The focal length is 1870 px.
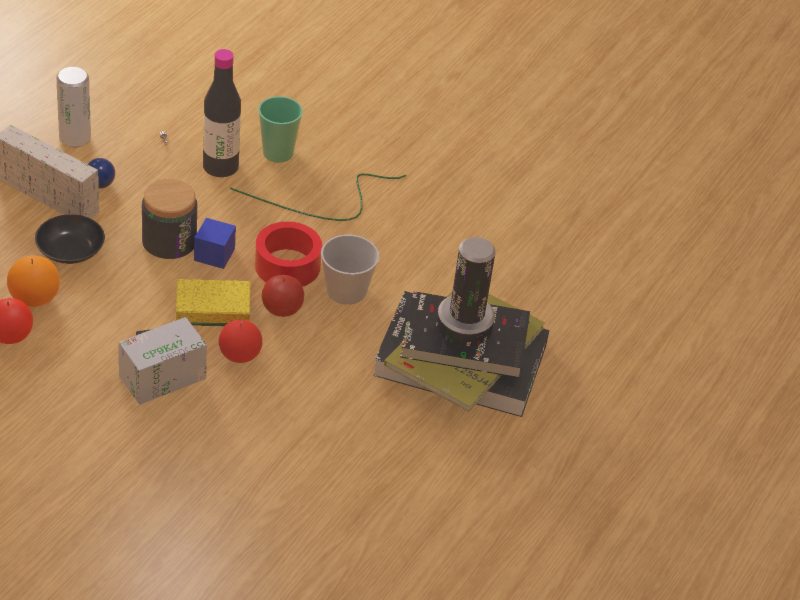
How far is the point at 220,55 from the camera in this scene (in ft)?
9.724

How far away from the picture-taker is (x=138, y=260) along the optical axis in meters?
2.946

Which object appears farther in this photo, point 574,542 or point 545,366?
point 545,366

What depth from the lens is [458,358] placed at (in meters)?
2.764

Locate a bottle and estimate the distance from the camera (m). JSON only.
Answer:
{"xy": [222, 119], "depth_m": 3.020}

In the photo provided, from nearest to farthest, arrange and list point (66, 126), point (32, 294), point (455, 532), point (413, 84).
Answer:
point (455, 532) < point (32, 294) < point (66, 126) < point (413, 84)

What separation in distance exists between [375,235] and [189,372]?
450mm

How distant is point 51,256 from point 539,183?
2.722 feet

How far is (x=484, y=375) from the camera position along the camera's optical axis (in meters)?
2.768

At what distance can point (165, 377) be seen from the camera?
272.1cm

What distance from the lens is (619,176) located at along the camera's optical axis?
320.0 cm

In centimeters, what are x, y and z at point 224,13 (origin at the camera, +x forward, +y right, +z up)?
(343.3, -32.3, 52.7)

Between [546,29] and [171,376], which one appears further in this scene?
[546,29]

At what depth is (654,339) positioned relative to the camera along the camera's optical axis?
2.923 meters

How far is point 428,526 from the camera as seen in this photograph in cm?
261.5

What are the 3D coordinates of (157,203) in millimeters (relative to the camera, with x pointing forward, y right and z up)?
(2892, -376, 149)

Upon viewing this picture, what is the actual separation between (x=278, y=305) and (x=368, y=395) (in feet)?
0.664

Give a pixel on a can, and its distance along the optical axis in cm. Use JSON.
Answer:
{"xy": [472, 280], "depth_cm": 269.3}

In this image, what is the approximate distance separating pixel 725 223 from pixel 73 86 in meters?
1.104
